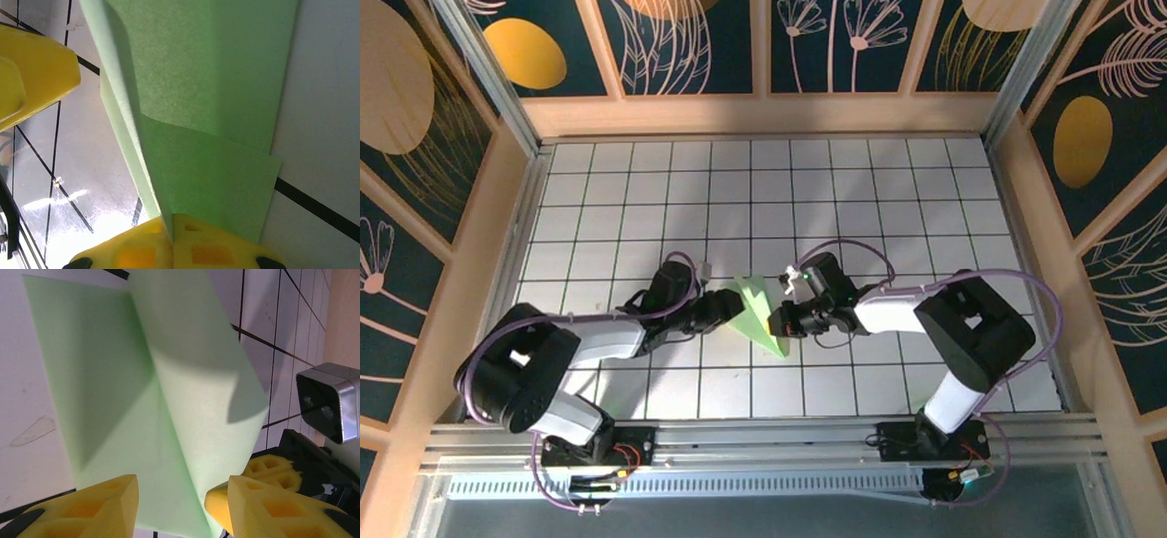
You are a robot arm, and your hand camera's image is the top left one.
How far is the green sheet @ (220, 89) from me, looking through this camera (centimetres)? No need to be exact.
9
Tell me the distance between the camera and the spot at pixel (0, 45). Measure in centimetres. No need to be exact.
11
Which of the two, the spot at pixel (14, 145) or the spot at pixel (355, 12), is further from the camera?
spot at pixel (14, 145)
